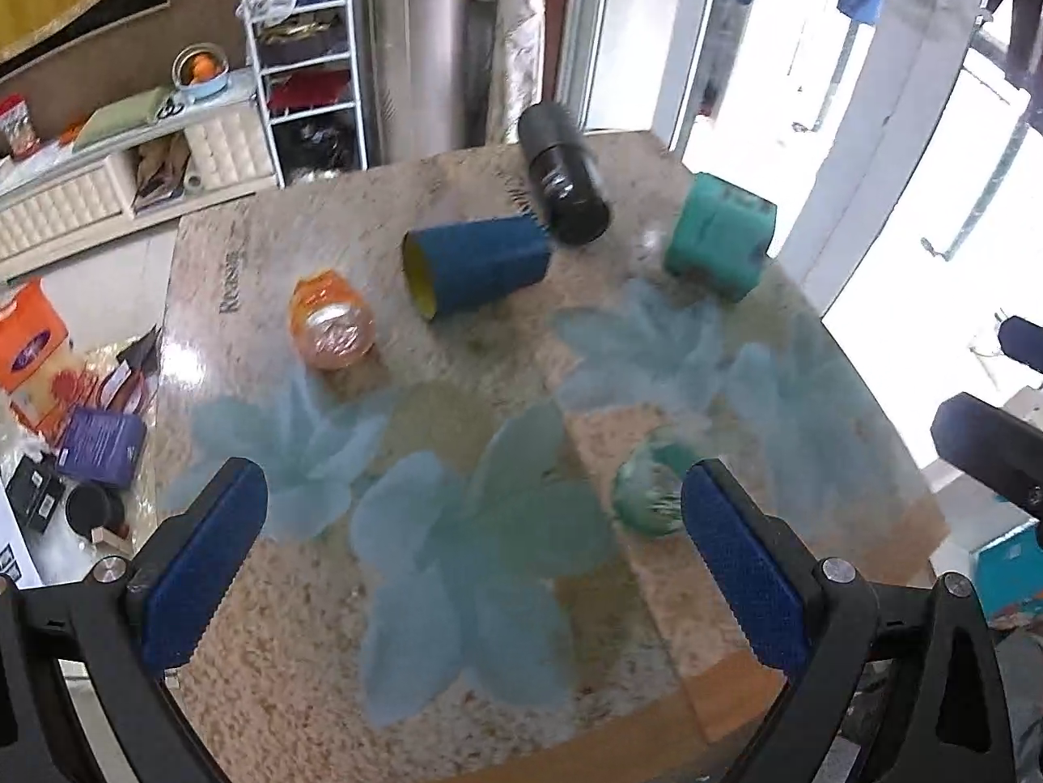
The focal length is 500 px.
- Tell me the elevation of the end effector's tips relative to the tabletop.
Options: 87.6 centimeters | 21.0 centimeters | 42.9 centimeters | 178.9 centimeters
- 21.0 centimeters
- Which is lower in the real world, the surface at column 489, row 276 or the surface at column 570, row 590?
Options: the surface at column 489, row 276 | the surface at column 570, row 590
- the surface at column 570, row 590
